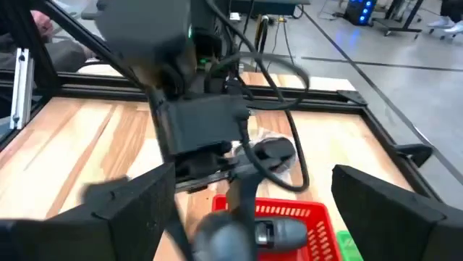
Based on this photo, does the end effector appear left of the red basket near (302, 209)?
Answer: yes
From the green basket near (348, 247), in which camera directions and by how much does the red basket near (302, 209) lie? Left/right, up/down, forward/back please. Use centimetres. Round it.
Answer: left 4, up 3, forward 4
